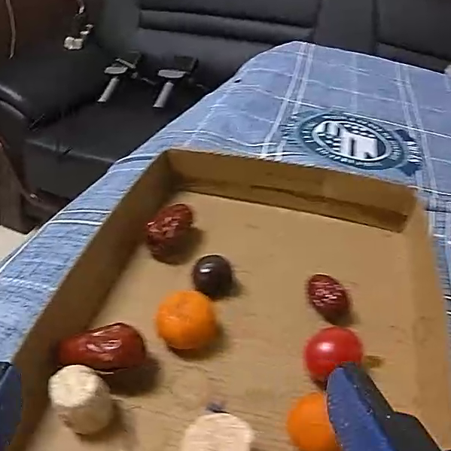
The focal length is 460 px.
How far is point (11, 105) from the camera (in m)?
1.268
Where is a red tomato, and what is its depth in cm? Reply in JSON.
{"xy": [333, 351], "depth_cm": 22.0}
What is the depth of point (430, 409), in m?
0.197
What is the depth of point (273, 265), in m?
0.303
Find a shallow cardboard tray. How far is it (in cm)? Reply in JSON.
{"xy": [435, 293], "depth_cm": 24.0}
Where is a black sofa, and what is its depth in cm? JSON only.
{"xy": [254, 37], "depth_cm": 134.5}
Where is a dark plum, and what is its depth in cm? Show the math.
Location: (213, 275)
Edges: (207, 254), (218, 299)
Size in pixels = √((218 − 207)² + (299 − 254)²) = 46 px
Actual size ≈ 2.8 cm
Depth = focal length × actual size / size in pixels = 460 × 2.8 / 46 = 28.0 cm
